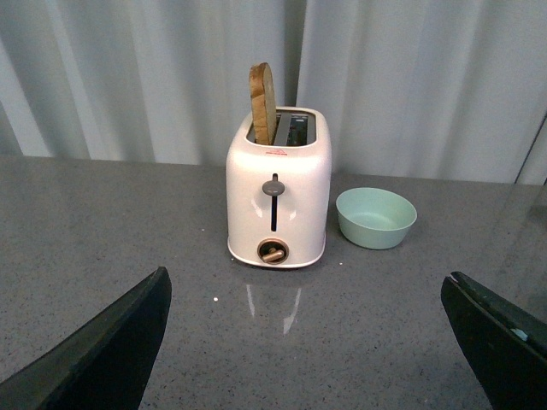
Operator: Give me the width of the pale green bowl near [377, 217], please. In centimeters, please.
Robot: 11.5
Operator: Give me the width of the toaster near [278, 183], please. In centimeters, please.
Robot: 12.0
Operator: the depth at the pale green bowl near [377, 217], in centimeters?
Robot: 56.6
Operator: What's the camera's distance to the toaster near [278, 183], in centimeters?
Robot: 36.1
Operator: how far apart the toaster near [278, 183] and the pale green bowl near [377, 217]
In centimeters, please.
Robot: 26.8
